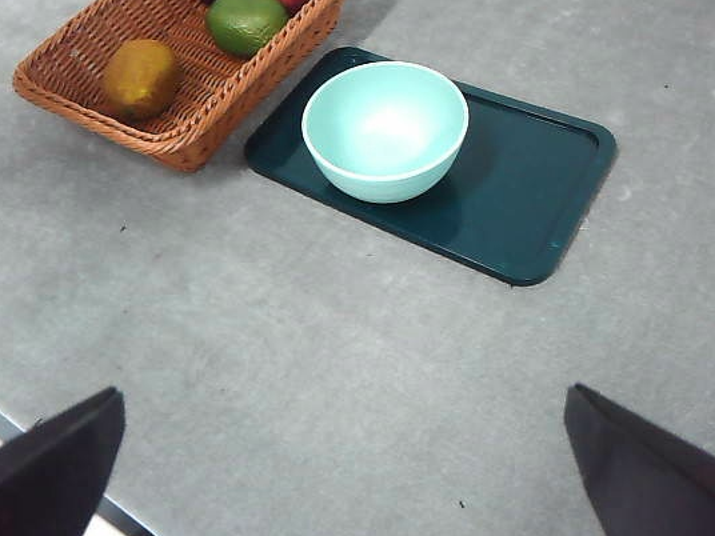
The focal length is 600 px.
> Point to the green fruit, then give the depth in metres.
column 246, row 22, 0.511 m
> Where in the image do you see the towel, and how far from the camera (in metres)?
Can't see any towel.
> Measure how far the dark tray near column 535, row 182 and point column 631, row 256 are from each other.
0.088 m.
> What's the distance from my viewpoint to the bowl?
0.481 m.
